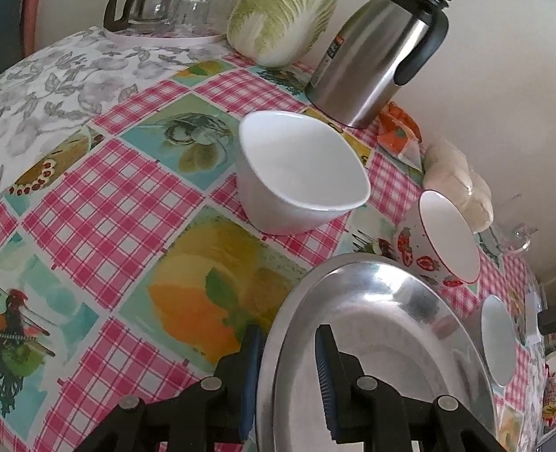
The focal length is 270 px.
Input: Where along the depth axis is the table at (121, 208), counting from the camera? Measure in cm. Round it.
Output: 19 cm
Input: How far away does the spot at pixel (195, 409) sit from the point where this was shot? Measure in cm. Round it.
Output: 6 cm
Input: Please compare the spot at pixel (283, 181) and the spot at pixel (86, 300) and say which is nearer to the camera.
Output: the spot at pixel (86, 300)
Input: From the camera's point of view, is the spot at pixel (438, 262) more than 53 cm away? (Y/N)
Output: N
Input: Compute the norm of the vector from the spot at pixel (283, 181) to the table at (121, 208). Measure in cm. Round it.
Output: 16 cm
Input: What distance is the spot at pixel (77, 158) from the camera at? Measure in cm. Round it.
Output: 20 cm
